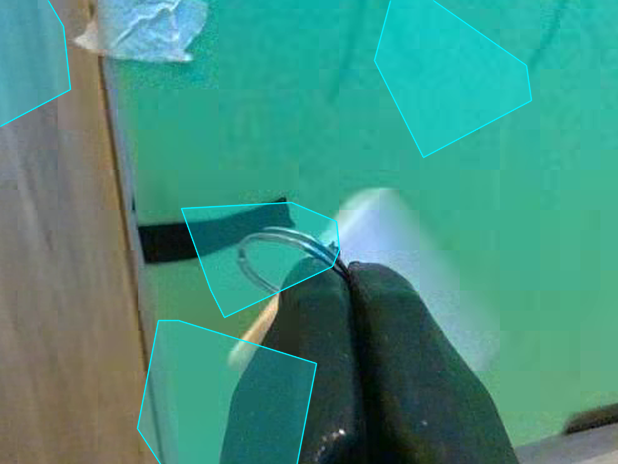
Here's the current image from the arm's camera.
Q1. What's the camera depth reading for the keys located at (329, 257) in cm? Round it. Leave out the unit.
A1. 11

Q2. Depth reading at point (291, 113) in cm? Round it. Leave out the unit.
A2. 20

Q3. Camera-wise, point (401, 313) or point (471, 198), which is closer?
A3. point (401, 313)

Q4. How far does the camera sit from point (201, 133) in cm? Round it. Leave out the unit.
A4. 19

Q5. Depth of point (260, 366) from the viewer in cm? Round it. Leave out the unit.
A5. 7

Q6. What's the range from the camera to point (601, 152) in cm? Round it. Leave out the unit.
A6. 25

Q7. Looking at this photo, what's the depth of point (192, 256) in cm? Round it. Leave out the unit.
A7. 21

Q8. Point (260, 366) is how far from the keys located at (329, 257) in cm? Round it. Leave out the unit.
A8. 4

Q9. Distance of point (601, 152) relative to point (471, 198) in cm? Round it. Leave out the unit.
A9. 8

